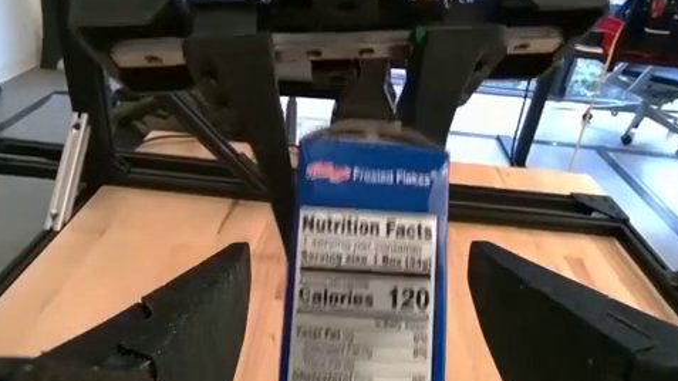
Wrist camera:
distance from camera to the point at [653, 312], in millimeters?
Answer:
536 mm
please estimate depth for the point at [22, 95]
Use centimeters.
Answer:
303 cm
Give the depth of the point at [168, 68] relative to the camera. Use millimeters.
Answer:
178 mm
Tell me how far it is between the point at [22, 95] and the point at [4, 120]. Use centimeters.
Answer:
42 cm
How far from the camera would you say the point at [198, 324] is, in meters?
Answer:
0.07 m
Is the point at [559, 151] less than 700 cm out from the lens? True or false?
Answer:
true
